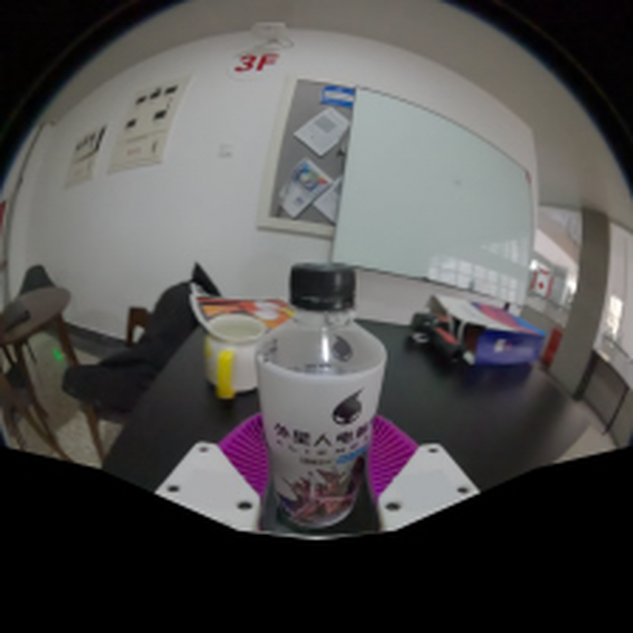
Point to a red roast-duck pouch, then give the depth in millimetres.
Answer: There isn't a red roast-duck pouch in this view.
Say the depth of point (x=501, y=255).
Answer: 994mm
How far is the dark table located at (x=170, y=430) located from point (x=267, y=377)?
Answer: 228mm
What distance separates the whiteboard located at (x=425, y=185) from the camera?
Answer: 895mm
